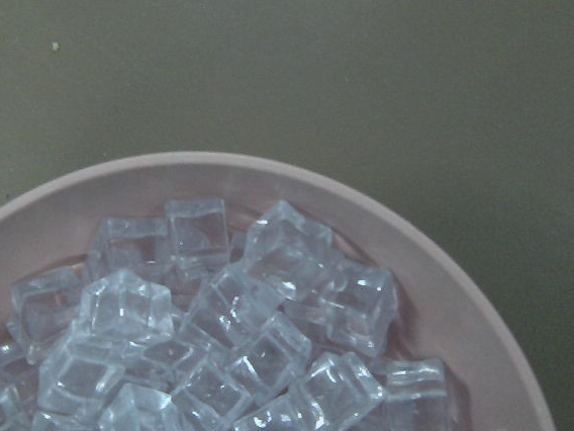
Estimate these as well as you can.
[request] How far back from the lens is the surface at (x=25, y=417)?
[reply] 153 mm
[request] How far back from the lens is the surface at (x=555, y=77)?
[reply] 238 mm
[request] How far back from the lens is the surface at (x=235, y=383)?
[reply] 160 mm
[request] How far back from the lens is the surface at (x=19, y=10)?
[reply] 237 mm
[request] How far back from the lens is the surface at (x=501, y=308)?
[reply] 226 mm
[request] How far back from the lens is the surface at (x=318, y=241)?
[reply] 163 mm
